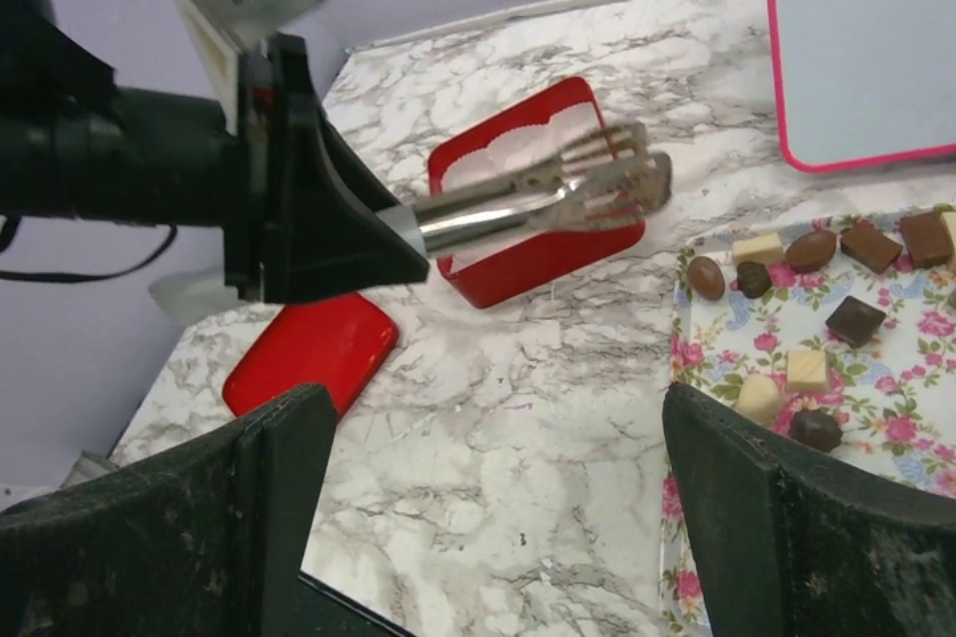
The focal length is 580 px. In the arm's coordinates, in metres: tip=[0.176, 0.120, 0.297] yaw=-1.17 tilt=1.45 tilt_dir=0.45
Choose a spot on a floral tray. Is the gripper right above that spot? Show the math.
Floral tray: at (916, 441)
Where the gripper would land: (705, 567)
Offset right in the image ≈ 0.137 m
Offset up in the image ≈ 0.059 m
Image right, in the arm's axes = (cos(yaw), sin(yaw)) = (cos(-1.17), sin(-1.17)) = (0.390, -0.921)
Image up, in the arm's axes = (-sin(yaw), cos(yaw)) = (0.921, 0.390)
Move = offset right · image right + offset up · image up = 0.137 · (0.390, -0.921) + 0.059 · (0.921, 0.390) = (0.108, -0.103) m
New position = tip + move = (0.176, 0.120) + (0.108, -0.103) = (0.284, 0.017) m
Length of the move = √(0.108² + (-0.103)²) = 0.149 m
Lined up (within 0.02 m)? 0.149 ≥ 0.02, so no
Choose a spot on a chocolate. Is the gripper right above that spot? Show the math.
Chocolate: at (854, 321)
Where the gripper would land: (705, 567)
Offset right in the image ≈ 0.125 m
Offset up in the image ≈ 0.137 m
Image right, in the arm's axes = (cos(yaw), sin(yaw)) = (cos(-1.17), sin(-1.17)) = (0.390, -0.921)
Image up, in the arm's axes = (-sin(yaw), cos(yaw)) = (0.921, 0.390)
Move = offset right · image right + offset up · image up = 0.125 · (0.390, -0.921) + 0.137 · (0.921, 0.390) = (0.175, -0.062) m
New position = tip + move = (0.176, 0.120) + (0.175, -0.062) = (0.351, 0.058) m
Length of the move = √(0.175² + (-0.062)²) = 0.186 m
Lined up (within 0.02 m)? 0.186 ≥ 0.02, so no
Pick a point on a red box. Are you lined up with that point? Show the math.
Red box: at (549, 255)
Where the gripper would land: (705, 567)
Offset right in the image ≈ -0.082 m
Offset up in the image ≈ 0.257 m
Image right, in the arm's axes = (cos(yaw), sin(yaw)) = (cos(-1.17), sin(-1.17)) = (0.390, -0.921)
Image up, in the arm's axes = (-sin(yaw), cos(yaw)) = (0.921, 0.390)
Move = offset right · image right + offset up · image up = -0.082 · (0.390, -0.921) + 0.257 · (0.921, 0.390) = (0.205, 0.176) m
New position = tip + move = (0.176, 0.120) + (0.205, 0.176) = (0.381, 0.296) m
Length of the move = √(0.205² + 0.176²) = 0.270 m
Lined up (within 0.02 m)? 0.270 ≥ 0.02, so no
